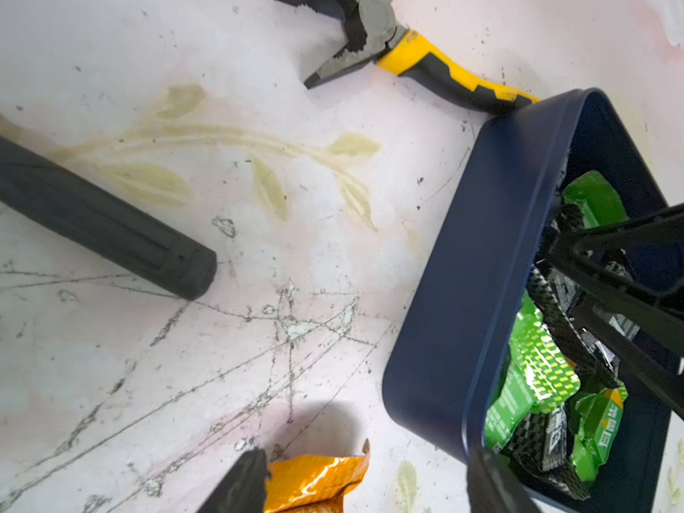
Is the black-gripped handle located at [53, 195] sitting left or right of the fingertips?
Left.
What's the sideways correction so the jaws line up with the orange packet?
Left 0.025m.
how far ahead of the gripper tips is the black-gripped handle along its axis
0.041m.
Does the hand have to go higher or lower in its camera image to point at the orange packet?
Down.
